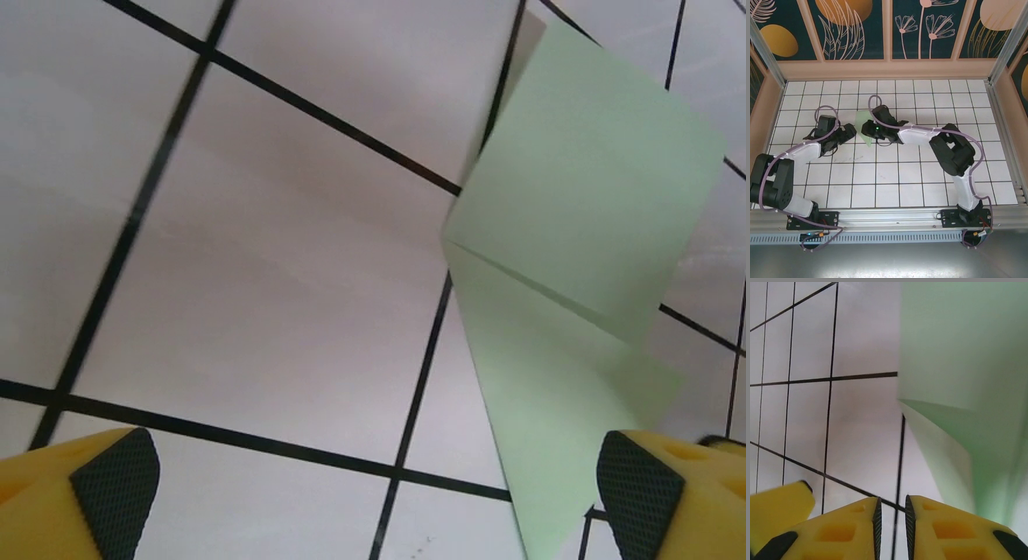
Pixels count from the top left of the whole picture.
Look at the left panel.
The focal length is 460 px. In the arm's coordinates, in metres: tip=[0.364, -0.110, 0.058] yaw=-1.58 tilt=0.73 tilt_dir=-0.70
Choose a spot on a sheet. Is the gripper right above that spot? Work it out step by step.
Sheet: pixel (583, 176)
Where the gripper would land: (294, 410)
Offset right in the picture ≈ 0.129 m
Offset up in the picture ≈ 0.090 m
Picture right, in the arm's axes = (cos(yaw), sin(yaw)) = (cos(-1.58), sin(-1.58)) = (-0.009, -1.000)
Picture up, in the arm's axes = (-sin(yaw), cos(yaw)) = (1.000, -0.009)
Move = offset right * picture right + offset up * picture up = 0.129 * (-0.009, -1.000) + 0.090 * (1.000, -0.009) = (0.089, -0.130) m
Goal = tip + move = (0.364, -0.110) + (0.089, -0.130) = (0.453, -0.240) m
Distance to move = sqrt(0.089^2 + (-0.130)^2) = 0.158 m
Lined up (within 0.02 m)? 0.158 >= 0.02, so no
